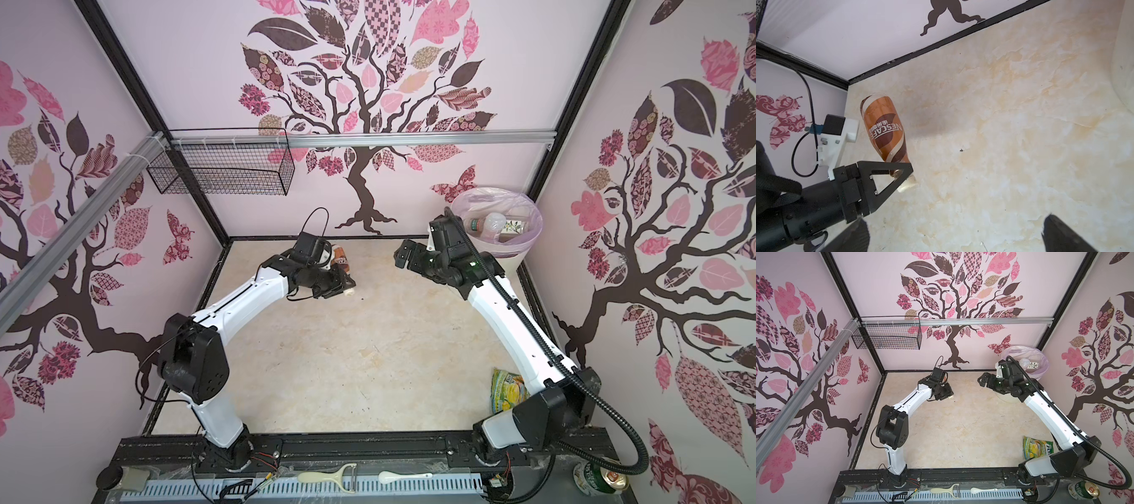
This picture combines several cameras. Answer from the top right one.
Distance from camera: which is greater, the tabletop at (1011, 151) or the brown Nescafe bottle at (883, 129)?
The tabletop, it's more distant.
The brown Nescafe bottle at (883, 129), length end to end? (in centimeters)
About 12.6 centimeters, I think.
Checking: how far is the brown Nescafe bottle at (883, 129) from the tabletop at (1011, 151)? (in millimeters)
My estimate is 247 millimeters.
